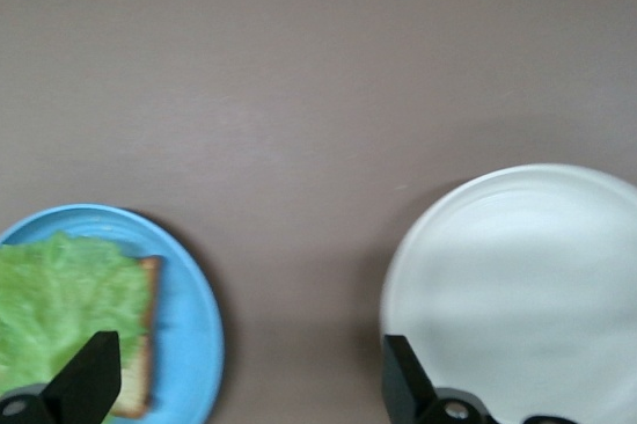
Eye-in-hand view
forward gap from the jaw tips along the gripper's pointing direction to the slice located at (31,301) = 117 mm
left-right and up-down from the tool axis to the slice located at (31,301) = 149 mm left, then 30 mm down
